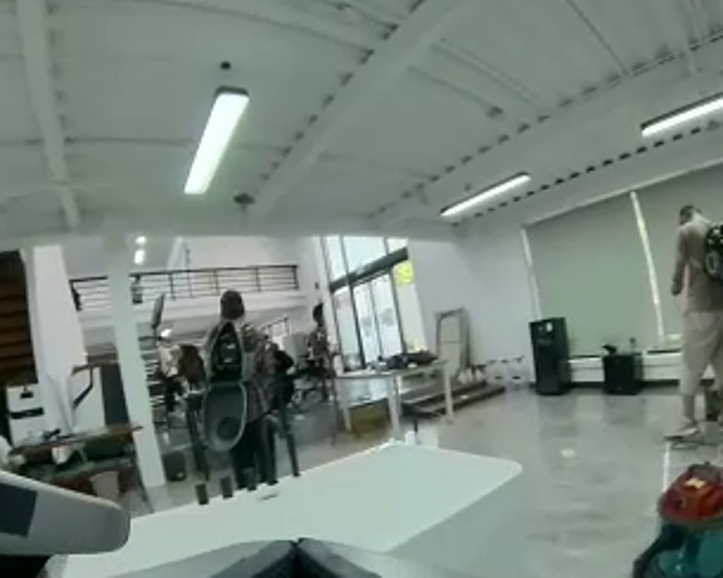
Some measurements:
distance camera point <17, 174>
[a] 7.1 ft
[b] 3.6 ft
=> [a] 7.1 ft
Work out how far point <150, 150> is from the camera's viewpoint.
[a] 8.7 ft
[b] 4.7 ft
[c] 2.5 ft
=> [a] 8.7 ft
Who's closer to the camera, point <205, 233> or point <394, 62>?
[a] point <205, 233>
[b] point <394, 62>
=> [b] point <394, 62>
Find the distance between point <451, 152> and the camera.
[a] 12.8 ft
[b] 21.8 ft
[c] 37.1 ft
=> [a] 12.8 ft
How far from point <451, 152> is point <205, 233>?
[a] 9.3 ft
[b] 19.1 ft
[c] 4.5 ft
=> [a] 9.3 ft
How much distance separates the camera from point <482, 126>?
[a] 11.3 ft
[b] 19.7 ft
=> [a] 11.3 ft
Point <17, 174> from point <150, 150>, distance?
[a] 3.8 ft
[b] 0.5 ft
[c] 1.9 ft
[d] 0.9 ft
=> [a] 3.8 ft
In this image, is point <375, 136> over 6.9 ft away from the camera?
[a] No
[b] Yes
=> [b] Yes
